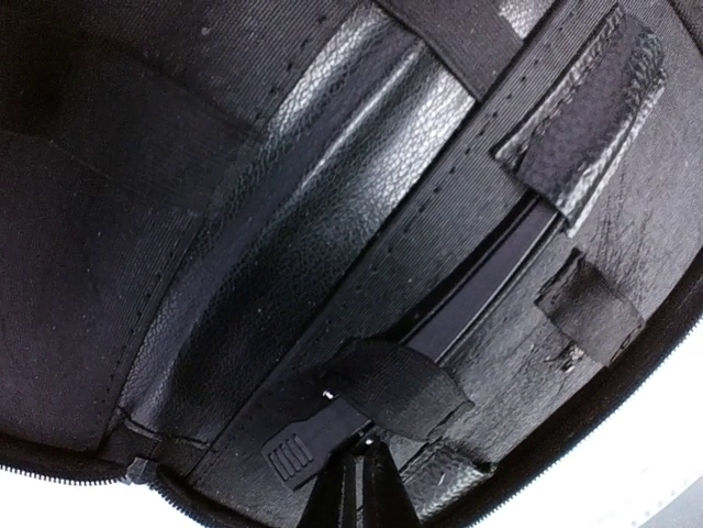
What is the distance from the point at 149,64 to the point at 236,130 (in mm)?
20

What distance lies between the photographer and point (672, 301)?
0.091m

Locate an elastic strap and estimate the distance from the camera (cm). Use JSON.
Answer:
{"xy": [401, 385], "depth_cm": 8.3}

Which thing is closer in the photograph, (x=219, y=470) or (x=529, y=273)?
(x=529, y=273)

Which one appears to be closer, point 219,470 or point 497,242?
point 497,242

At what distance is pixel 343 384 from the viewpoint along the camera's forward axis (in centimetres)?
8.5

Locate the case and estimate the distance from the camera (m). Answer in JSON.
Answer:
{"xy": [166, 219], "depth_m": 0.068}

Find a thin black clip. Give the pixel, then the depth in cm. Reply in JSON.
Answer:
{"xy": [461, 303], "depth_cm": 8.4}

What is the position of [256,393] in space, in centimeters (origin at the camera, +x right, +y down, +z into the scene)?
(-2.4, 3.2, 9.0)

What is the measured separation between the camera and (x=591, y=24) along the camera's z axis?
0.064m

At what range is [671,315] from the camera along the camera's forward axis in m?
0.090

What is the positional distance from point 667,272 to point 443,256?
0.245 ft

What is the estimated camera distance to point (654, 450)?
13.1 centimetres

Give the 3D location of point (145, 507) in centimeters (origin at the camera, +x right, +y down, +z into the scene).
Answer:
(-8.1, 9.5, 11.7)

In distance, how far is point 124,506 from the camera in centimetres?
11.7

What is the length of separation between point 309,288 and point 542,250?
0.171ft

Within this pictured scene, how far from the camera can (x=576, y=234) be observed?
0.261ft

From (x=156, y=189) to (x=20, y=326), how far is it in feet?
0.166

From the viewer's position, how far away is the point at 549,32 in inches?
2.55
